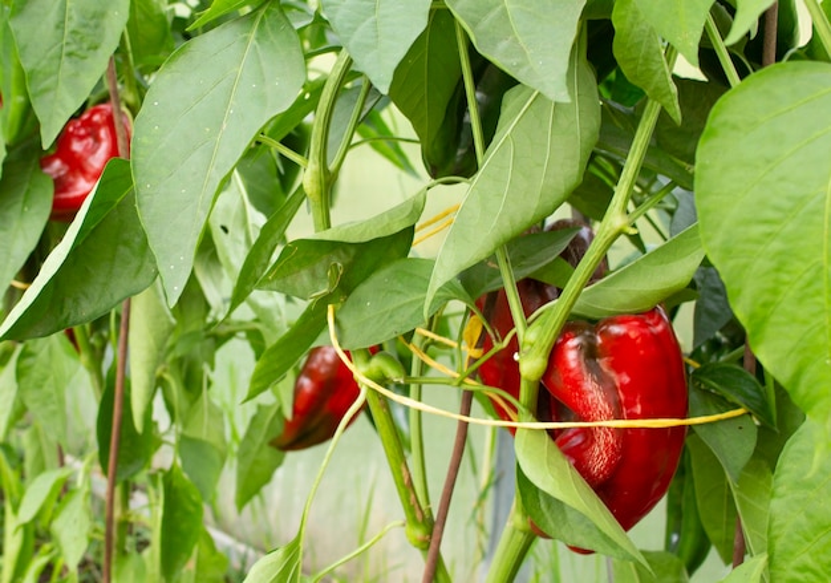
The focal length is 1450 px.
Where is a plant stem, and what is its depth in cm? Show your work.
Pixel: (320, 148)
Edges: (315, 230), (341, 51)
Size in pixels = √((341 - 315)² + (230 - 51)²) = 181 px
Real size ≈ 7.5 cm
Depth = focal length · real size / size in pixels = 1450 · 7.5 / 181 = 60.1 cm
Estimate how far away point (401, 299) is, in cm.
59.2
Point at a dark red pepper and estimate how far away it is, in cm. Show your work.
Pixel: (81, 158)
Edges: (52, 219), (108, 104)
Size in pixels = √((108 - 52)² + (219 - 104)²) = 128 px
Real size ≈ 7.1 cm
Depth = focal length · real size / size in pixels = 1450 · 7.1 / 128 = 80.4 cm
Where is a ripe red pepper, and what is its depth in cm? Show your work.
Pixel: (603, 392)
Edges: (534, 280), (661, 496)
Size in pixels = √((661 - 534)² + (496 - 280)²) = 251 px
Real size ≈ 10.6 cm
Depth = focal length · real size / size in pixels = 1450 · 10.6 / 251 = 61.2 cm
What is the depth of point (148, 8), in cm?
79.4
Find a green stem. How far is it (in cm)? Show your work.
Pixel: (591, 259)
Edges: (525, 403), (673, 52)
Size in pixels = √((673 - 525)² + (403 - 52)²) = 381 px
Real size ≈ 14.4 cm
Depth = focal length · real size / size in pixels = 1450 · 14.4 / 381 = 54.8 cm
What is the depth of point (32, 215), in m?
0.751
